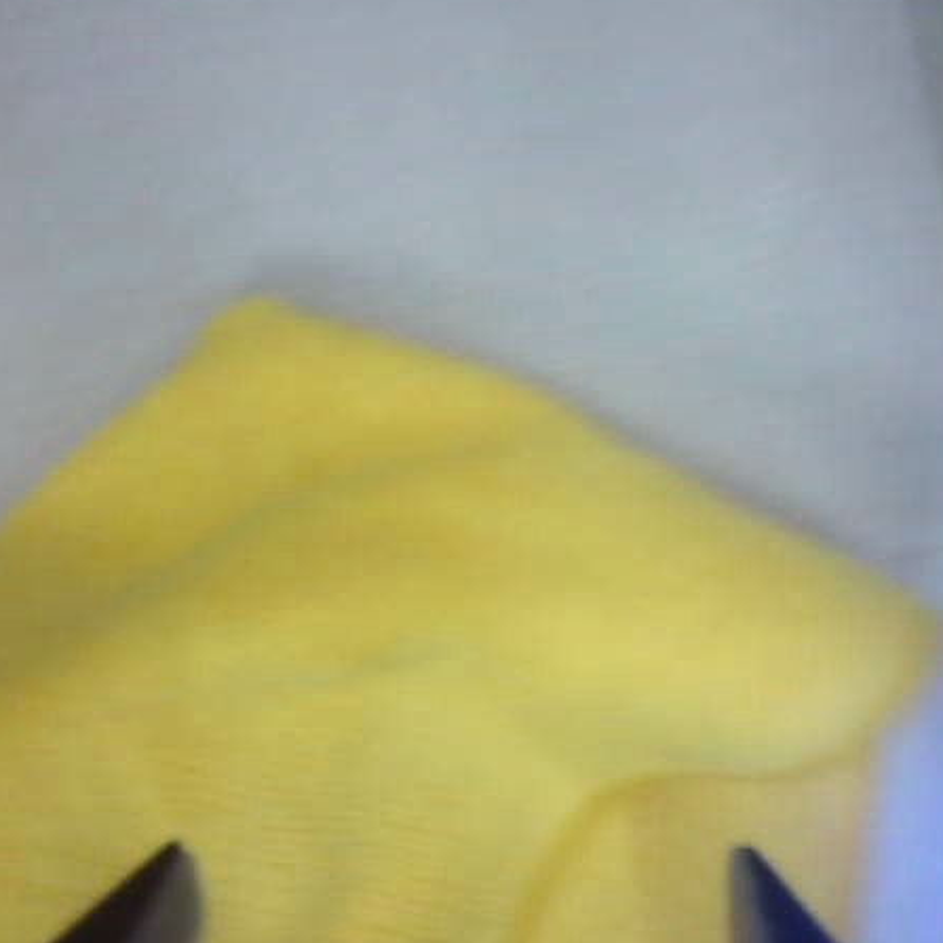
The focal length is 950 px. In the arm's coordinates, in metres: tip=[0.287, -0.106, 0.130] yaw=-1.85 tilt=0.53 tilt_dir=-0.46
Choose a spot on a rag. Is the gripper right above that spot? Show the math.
Rag: pixel (448, 623)
Going straight down, the gripper lands at: (448, 667)
Gap right in the image: about -0.001 m
Gap up in the image: about 0.009 m
Image right, in the arm's axes = (cos(yaw), sin(yaw)) = (cos(-1.85), sin(-1.85)) = (-0.276, -0.961)
Image up, in the arm's axes = (-sin(yaw), cos(yaw)) = (0.961, -0.276)
Move = gap right * image right + gap up * image up = -0.001 * (-0.276, -0.961) + 0.009 * (0.961, -0.276) = (0.009, -0.002) m
Target = tip + move = (0.287, -0.106) + (0.009, -0.002) = (0.296, -0.108) m
Length of the move = sqrt(0.009^2 + (-0.002)^2) = 0.009 m
Lined up (within 0.02 m)? 0.009 < 0.02, so yes
